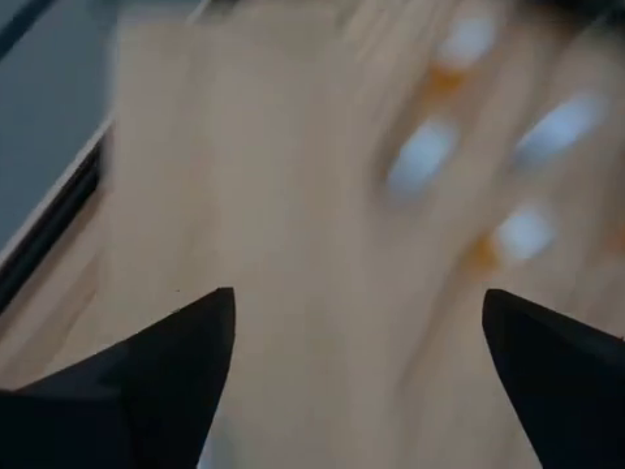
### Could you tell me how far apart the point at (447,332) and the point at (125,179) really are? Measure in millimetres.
About 354 mm.

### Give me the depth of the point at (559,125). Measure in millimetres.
I'd estimate 445 mm.

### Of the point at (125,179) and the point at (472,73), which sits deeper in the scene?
The more distant is the point at (472,73).

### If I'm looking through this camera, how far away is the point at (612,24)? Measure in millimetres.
Somewhere near 589 mm.

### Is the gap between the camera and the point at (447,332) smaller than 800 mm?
Yes

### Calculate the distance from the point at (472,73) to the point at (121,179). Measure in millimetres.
Roughly 461 mm.

